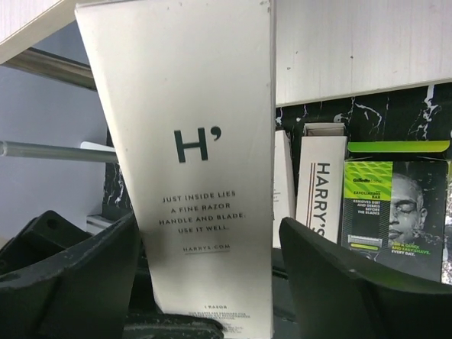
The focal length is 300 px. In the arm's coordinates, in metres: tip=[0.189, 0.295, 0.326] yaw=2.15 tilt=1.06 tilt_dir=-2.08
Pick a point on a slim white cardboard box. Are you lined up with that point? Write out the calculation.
Slim white cardboard box: pixel (182, 69)
Going straight down, the gripper lands at: (207, 225)
Offset right in the picture ≈ 0.033 m (measured parallel to the ground, though from here the point appears left of the landing spot)
Offset up in the picture ≈ 0.055 m
Picture right, in the arm's axes = (cos(yaw), sin(yaw)) = (cos(2.15), sin(2.15)) = (-0.547, 0.837)
Picture up, in the arm's axes = (-sin(yaw), cos(yaw)) = (-0.837, -0.547)
Move = offset right * picture right + offset up * picture up = 0.033 * (-0.547, 0.837) + 0.055 * (-0.837, -0.547) = (-0.064, -0.002) m
Target = tip + move = (0.189, 0.295) + (-0.064, -0.002) = (0.125, 0.293) m
Length of the move = sqrt((-0.064)^2 + (-0.002)^2) = 0.064 m
Lined up (within 0.02 m)? 0.064 >= 0.02, so no
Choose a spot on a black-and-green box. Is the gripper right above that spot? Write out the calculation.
Black-and-green box: pixel (395, 182)
Going straight down, the gripper lands at: (207, 225)
Offset right in the picture ≈ 0.047 m
Offset up in the picture ≈ 0.025 m
Picture right, in the arm's axes = (cos(yaw), sin(yaw)) = (cos(2.15), sin(2.15)) = (-0.547, 0.837)
Picture up, in the arm's axes = (-sin(yaw), cos(yaw)) = (-0.837, -0.547)
Move = offset right * picture right + offset up * picture up = 0.047 * (-0.547, 0.837) + 0.025 * (-0.837, -0.547) = (-0.047, 0.026) m
Target = tip + move = (0.189, 0.295) + (-0.047, 0.026) = (0.142, 0.321) m
Length of the move = sqrt((-0.047)^2 + 0.026^2) = 0.054 m
Lined up (within 0.02 m)? 0.054 >= 0.02, so no
